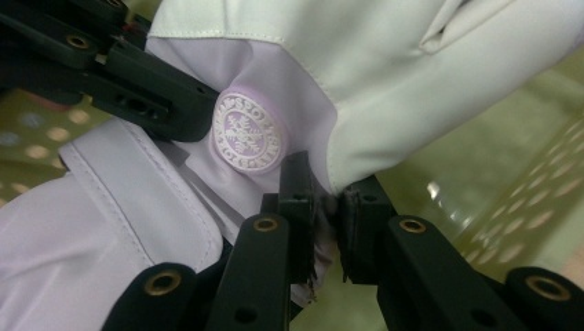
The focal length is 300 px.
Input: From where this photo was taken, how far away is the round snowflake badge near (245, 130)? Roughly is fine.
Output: roughly 9 centimetres
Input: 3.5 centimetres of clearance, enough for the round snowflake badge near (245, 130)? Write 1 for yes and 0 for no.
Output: 1
